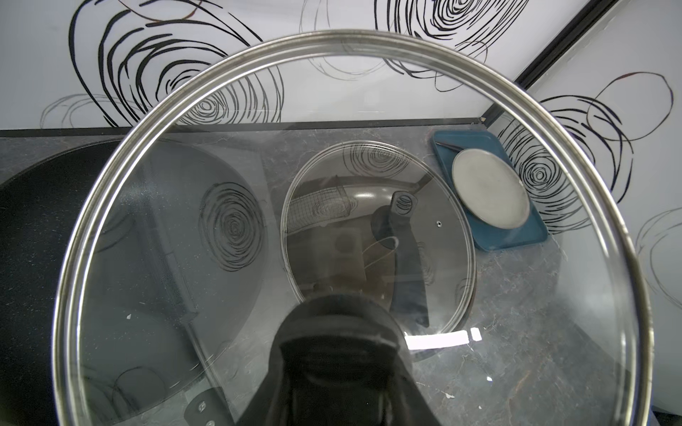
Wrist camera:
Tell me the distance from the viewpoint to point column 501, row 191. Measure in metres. 0.577 m
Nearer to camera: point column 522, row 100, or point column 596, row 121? point column 522, row 100
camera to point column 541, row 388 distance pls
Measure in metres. 0.419 m
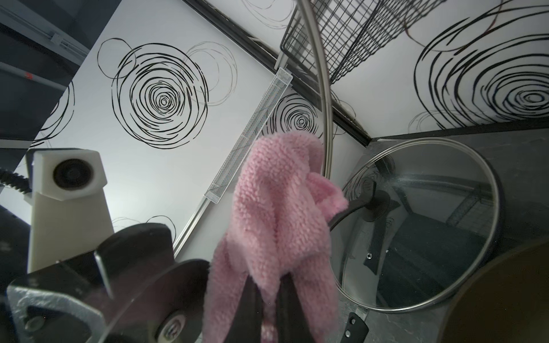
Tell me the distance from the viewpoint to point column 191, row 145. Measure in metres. 0.677 m
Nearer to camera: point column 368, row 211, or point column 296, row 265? point column 296, row 265
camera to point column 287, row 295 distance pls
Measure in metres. 0.074 m
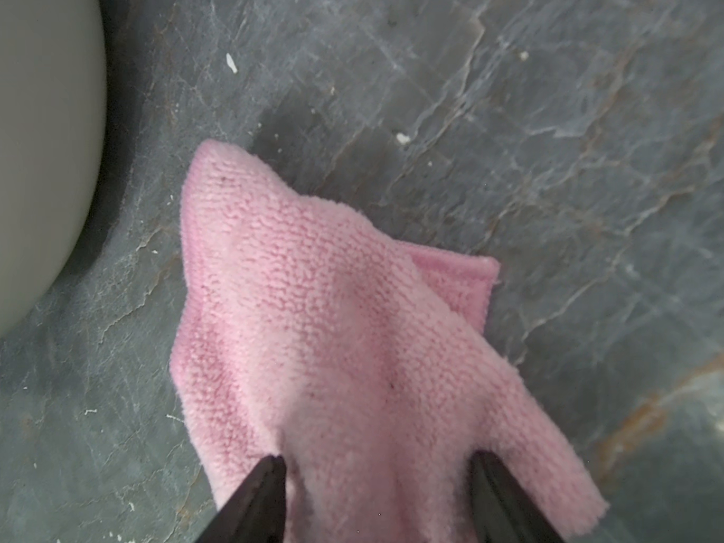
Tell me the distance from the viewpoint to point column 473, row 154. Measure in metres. 0.099 m
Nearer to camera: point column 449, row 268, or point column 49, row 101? point column 449, row 268
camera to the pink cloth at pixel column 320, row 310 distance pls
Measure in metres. 0.097 m
